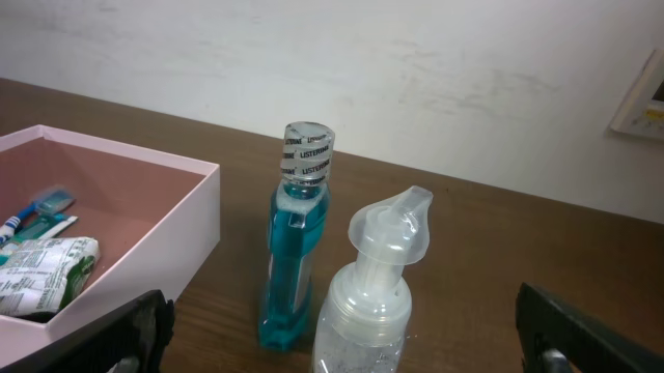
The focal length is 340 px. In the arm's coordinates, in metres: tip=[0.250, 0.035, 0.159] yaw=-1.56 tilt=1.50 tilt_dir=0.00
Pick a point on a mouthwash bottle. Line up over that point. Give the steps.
Mouthwash bottle: at (301, 196)
Spot straight below the gripper: below the image
Gap right in the image ≈ -0.013 m
Gap up in the image ≈ 0.117 m
Image right, in the arm's axes = (cos(yaw), sin(yaw)) = (cos(-1.56), sin(-1.56)) = (0.011, -1.000)
Image up, in the arm's axes = (-sin(yaw), cos(yaw)) = (1.000, 0.011)
Move = gap right × image right + gap up × image up = -0.013 × (0.011, -1.000) + 0.117 × (1.000, 0.011) = (0.117, 0.014) m
New position = tip + move = (0.250, 0.035) + (0.117, 0.014) = (0.367, 0.049) m
Length of the move = √(0.117² + 0.014²) = 0.118 m
Lined up before the move (within 0.02 m)? 0.118 ≥ 0.02, so no
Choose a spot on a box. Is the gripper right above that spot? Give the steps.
Box: at (143, 190)
Spot straight below the gripper: below the image
Gap right in the image ≈ -0.176 m
Gap up in the image ≈ 0.237 m
Image right, in the arm's axes = (cos(yaw), sin(yaw)) = (cos(-1.56), sin(-1.56)) = (0.011, -1.000)
Image up, in the arm's axes = (-sin(yaw), cos(yaw)) = (1.000, 0.011)
Move = gap right × image right + gap up × image up = -0.176 × (0.011, -1.000) + 0.237 × (1.000, 0.011) = (0.235, 0.179) m
New position = tip + move = (0.250, 0.035) + (0.235, 0.179) = (0.485, 0.214) m
Length of the move = √(0.235² + 0.179²) = 0.295 m
Lined up (within 0.02 m)? 0.295 ≥ 0.02, so no
